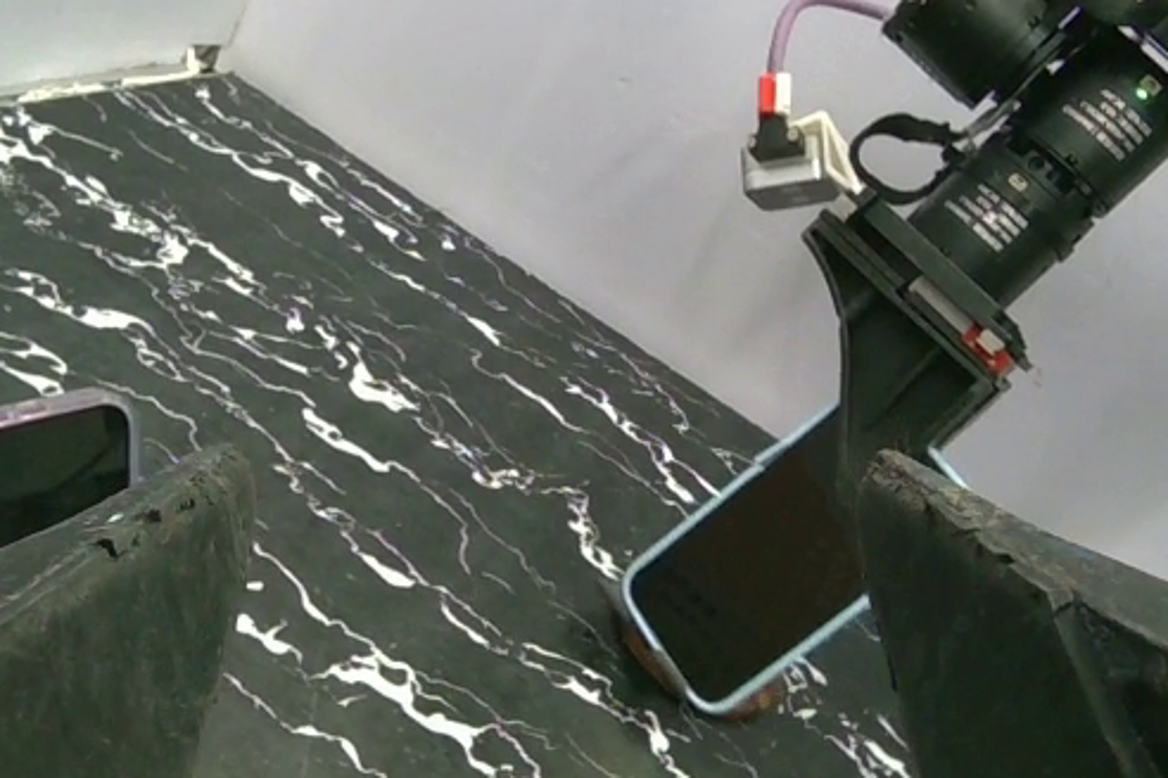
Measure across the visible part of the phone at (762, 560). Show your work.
Physical size ≈ 7.4 cm
Edge pixels: (714, 499), (824, 639)
Size in the image = sqrt((824 - 714)^2 + (639 - 499)^2) = 178 px
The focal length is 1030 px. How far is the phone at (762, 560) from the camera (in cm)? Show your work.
Distance = focal length * physical size / size in the image = 1030 * 7.4 / 178 = 42.8 cm
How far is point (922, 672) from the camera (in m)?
0.122
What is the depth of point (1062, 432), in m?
0.727
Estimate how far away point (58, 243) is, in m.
0.529
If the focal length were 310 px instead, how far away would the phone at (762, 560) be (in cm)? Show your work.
Distance = focal length * physical size / size in the image = 310 * 7.4 / 178 = 12.9 cm
